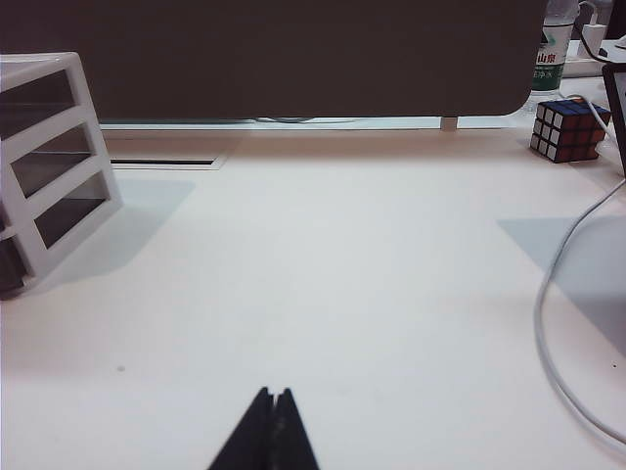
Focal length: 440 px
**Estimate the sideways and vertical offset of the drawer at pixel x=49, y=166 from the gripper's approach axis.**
0.241 m left, 0.078 m down.

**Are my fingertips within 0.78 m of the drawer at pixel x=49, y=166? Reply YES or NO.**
YES.

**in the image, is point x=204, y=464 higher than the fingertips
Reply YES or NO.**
NO.

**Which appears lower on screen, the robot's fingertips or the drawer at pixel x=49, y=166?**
The robot's fingertips.

